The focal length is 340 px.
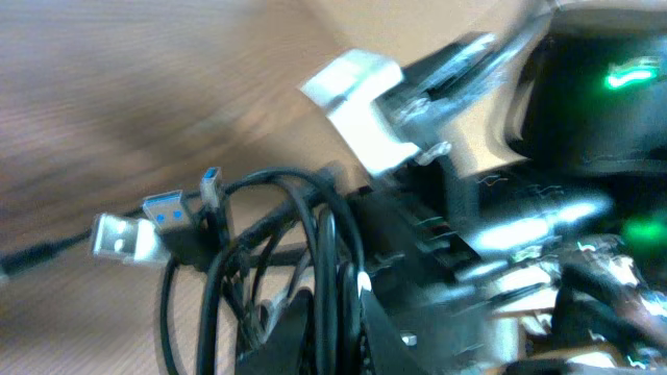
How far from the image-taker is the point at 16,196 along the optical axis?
9.60 inches

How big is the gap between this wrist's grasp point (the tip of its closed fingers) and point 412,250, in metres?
0.05

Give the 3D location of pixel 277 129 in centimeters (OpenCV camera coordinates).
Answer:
(-8.3, -8.4, 48.3)

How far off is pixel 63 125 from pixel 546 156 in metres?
0.36

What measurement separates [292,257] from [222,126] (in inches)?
10.12

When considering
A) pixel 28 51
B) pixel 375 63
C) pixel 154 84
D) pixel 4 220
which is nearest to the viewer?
pixel 375 63

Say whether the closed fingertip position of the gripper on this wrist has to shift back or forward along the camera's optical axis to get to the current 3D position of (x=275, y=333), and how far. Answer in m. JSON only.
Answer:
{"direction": "back", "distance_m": 0.027}

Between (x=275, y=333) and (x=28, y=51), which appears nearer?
(x=275, y=333)

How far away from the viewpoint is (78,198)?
270 mm

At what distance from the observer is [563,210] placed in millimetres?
157

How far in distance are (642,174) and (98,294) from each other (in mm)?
340

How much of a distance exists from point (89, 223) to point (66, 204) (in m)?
0.02

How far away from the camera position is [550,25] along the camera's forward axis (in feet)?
0.45

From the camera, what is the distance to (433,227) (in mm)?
140

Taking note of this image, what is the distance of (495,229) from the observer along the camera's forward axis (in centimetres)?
14.9

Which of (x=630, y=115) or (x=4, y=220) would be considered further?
(x=4, y=220)

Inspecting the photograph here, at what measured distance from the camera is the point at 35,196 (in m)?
0.25

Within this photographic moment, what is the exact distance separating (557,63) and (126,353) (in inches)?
12.42

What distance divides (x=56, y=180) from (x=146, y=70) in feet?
0.55

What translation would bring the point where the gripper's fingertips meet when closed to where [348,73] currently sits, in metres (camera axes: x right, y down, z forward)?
(0.005, -0.075, 0.027)

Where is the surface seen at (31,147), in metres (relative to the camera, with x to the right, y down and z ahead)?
(-0.241, -0.032, 0.265)

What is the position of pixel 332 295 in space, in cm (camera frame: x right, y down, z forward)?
(-0.1, 2.6, 8.3)

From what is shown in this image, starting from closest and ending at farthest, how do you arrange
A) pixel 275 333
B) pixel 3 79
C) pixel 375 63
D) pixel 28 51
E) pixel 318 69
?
pixel 275 333
pixel 375 63
pixel 3 79
pixel 28 51
pixel 318 69

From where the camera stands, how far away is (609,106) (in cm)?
13.2

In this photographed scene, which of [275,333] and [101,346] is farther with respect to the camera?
[101,346]

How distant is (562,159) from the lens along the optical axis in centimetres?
15.0

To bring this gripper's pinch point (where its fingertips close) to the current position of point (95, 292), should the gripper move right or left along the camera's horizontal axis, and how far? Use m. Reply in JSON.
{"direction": "left", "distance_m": 0.178}
